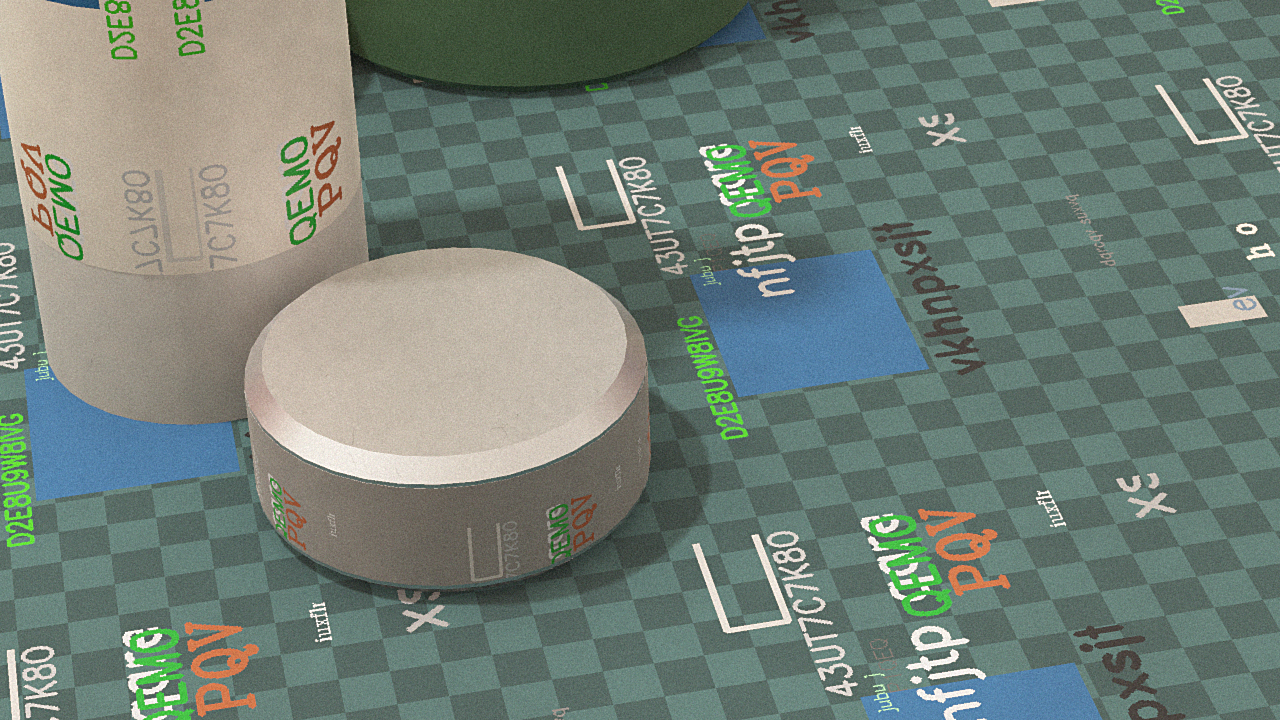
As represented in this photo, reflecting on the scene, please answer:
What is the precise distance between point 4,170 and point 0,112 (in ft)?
0.096

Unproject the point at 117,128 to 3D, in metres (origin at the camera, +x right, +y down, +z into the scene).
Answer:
(-0.109, -0.049, 0.690)

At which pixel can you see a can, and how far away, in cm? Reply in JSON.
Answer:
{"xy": [449, 419], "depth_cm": 67.2}

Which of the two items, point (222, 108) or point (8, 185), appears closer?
point (222, 108)

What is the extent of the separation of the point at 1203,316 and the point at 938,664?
0.139 metres

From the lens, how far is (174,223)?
2.307 feet

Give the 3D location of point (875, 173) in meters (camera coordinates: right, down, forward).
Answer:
(0.058, -0.046, 0.811)

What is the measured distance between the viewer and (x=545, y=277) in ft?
2.343

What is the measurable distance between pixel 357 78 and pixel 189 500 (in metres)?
0.181

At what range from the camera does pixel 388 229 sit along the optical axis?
0.797 meters

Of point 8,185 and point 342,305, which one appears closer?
point 342,305

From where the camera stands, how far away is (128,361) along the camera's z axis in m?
0.726

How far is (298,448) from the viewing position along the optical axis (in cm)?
67.1

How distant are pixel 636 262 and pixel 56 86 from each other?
0.511 feet

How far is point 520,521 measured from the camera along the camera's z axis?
2.200ft

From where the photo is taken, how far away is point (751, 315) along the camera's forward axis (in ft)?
2.500

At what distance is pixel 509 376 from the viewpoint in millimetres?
684
